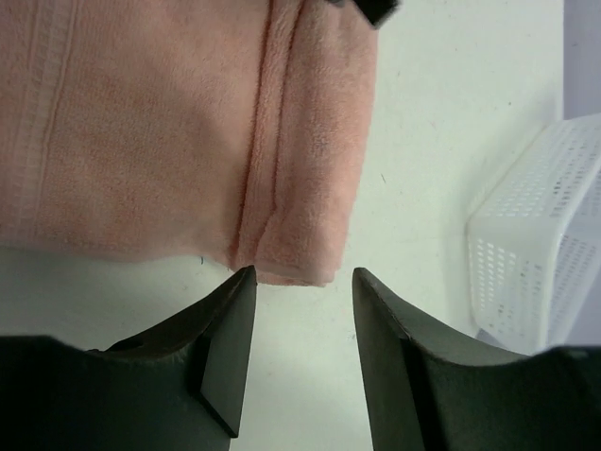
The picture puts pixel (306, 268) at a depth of 16.8 cm.
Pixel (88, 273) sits 17.1 cm from the camera.
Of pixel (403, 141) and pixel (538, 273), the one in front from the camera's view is pixel (403, 141).
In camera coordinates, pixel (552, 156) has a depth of 46.3 cm.
